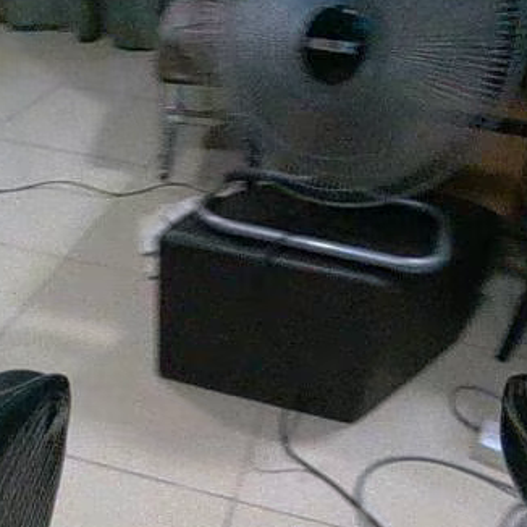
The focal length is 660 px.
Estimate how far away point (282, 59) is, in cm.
89.0
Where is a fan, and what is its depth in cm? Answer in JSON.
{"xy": [367, 65], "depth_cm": 84.8}
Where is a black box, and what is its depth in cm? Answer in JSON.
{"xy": [291, 312], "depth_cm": 102.2}
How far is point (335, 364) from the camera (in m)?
1.065
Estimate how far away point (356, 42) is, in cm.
83.6
